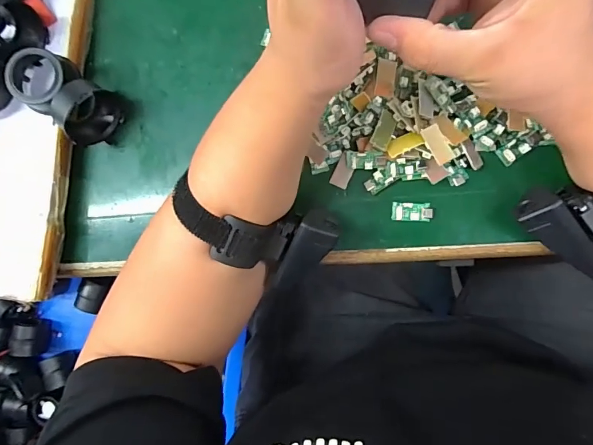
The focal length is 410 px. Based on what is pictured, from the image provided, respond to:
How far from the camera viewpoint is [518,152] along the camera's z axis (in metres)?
0.315

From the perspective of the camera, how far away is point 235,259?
0.279 meters

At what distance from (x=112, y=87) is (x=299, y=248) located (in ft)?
0.788

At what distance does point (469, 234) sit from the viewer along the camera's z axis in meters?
0.319

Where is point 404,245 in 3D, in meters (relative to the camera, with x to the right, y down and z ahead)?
(0.089, 0.019, 0.333)

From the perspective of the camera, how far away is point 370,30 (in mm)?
211

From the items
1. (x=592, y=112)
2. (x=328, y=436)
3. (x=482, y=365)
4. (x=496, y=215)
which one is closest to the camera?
(x=592, y=112)

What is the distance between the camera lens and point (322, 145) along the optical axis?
34.0 cm

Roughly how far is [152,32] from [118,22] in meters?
0.038

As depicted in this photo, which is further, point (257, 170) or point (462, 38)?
point (257, 170)

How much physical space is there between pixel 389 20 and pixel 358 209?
0.162 meters

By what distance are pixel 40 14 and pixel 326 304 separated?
37.8cm

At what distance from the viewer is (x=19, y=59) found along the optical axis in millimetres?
347

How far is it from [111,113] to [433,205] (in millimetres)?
301

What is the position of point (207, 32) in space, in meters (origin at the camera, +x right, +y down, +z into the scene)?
(-0.080, -0.172, 0.371)

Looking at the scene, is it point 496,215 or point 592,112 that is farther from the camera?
point 496,215

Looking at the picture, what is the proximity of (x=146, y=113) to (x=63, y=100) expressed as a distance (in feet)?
0.216

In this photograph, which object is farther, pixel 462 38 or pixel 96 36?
pixel 96 36

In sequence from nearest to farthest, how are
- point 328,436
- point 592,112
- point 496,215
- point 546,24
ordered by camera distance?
point 546,24 < point 592,112 < point 328,436 < point 496,215

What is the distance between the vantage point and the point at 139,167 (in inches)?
14.98

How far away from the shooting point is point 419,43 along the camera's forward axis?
0.206 metres

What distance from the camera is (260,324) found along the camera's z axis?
1.545ft

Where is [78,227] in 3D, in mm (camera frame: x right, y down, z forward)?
(-209, 5, 397)
